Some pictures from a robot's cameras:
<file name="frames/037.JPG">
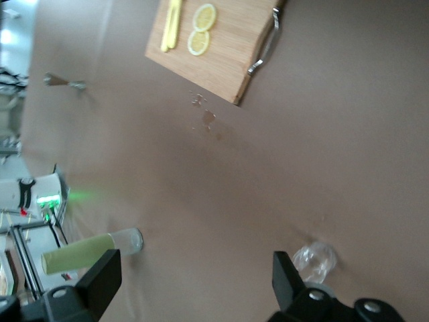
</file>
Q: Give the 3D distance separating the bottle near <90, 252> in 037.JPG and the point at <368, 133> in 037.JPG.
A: 63.1 centimeters
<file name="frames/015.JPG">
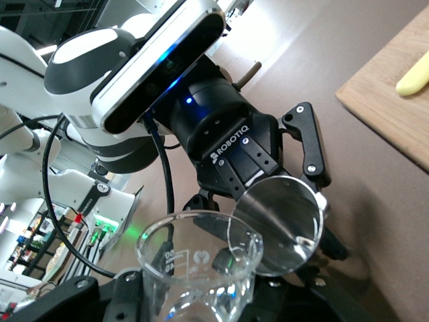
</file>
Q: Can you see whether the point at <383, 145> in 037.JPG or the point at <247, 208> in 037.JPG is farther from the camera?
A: The point at <247, 208> in 037.JPG
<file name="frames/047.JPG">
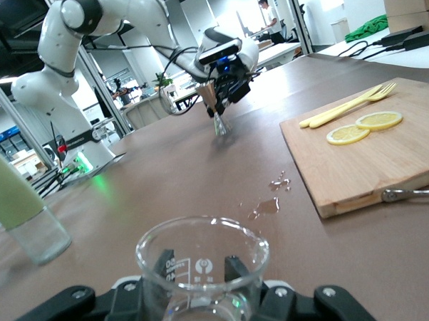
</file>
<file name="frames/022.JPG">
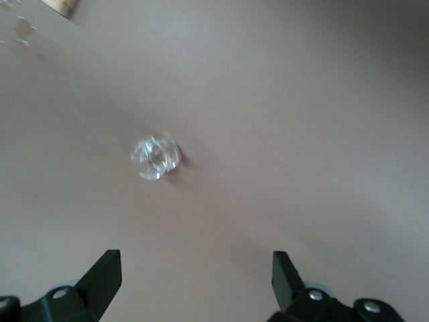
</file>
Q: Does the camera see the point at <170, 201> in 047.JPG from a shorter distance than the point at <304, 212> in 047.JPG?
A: No
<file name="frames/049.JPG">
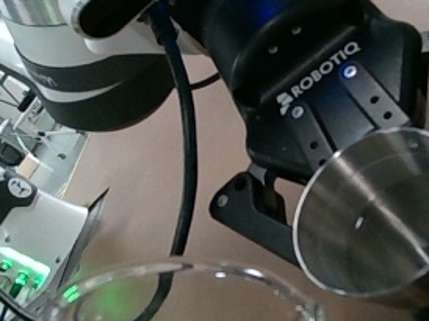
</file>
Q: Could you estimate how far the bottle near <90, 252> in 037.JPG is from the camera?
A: 61.9 centimeters
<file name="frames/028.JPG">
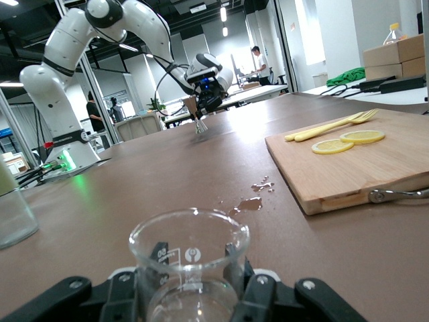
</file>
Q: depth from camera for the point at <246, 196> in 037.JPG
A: 49.8 centimeters
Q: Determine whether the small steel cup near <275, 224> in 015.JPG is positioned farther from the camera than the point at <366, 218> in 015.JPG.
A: No
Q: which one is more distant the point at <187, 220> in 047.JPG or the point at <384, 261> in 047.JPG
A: The point at <384, 261> in 047.JPG
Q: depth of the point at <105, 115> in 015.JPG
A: 14.9 centimeters
